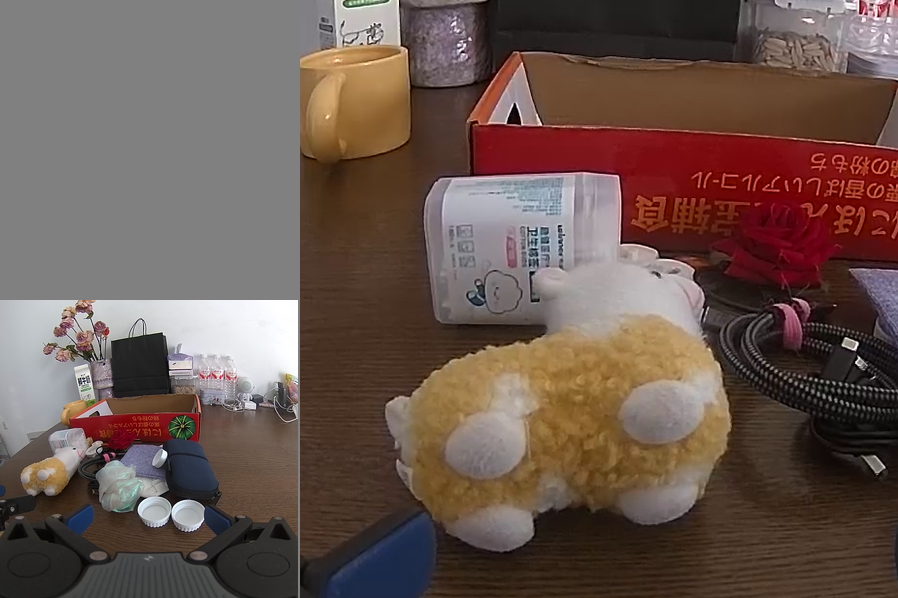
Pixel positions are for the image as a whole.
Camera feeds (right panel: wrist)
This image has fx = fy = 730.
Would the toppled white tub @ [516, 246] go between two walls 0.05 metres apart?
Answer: no
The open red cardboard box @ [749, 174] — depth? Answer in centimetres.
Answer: about 38 centimetres
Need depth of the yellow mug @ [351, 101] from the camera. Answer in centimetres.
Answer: about 49 centimetres
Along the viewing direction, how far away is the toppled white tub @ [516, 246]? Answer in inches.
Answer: about 12 inches
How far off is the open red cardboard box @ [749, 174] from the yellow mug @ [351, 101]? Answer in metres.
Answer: about 0.32 metres
